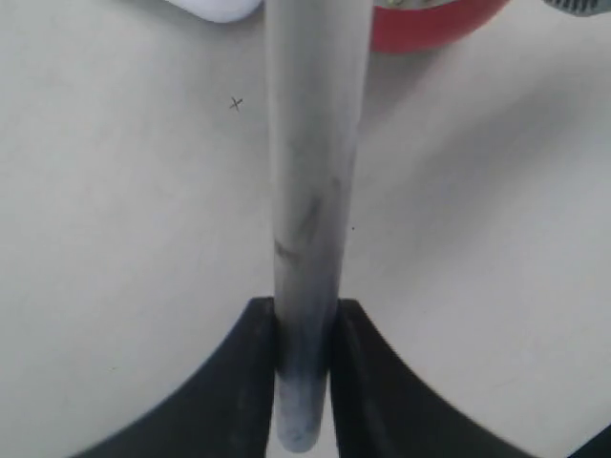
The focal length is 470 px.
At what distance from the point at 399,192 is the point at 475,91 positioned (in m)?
0.07

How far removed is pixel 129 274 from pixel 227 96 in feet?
0.47

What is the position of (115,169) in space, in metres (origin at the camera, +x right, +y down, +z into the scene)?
(-0.129, -0.026, 0.324)

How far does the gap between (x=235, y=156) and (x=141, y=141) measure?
0.07 metres

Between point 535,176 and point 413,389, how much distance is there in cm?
24.7

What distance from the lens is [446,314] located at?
303mm

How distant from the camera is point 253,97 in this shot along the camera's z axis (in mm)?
306

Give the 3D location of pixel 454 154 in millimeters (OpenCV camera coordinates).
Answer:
(94, -33, 291)

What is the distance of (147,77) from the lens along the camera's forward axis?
31.4 centimetres

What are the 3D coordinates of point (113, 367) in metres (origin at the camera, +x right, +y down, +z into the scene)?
(-0.137, 0.115, 0.341)

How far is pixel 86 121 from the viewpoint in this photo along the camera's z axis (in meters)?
0.32

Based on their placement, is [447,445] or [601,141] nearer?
[447,445]

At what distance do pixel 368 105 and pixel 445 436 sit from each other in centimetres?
25.2

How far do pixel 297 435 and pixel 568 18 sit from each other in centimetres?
27.2

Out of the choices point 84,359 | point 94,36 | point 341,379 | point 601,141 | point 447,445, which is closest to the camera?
point 447,445

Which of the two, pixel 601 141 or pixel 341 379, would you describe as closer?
pixel 341 379

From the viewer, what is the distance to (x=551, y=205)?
288 millimetres

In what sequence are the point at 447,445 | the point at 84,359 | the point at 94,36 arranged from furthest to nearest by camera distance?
the point at 84,359
the point at 94,36
the point at 447,445

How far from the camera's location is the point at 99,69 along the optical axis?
31.8 centimetres

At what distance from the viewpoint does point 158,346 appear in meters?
0.33

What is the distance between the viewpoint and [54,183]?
0.33 metres

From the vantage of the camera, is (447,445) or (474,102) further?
(474,102)

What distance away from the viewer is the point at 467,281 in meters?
0.30
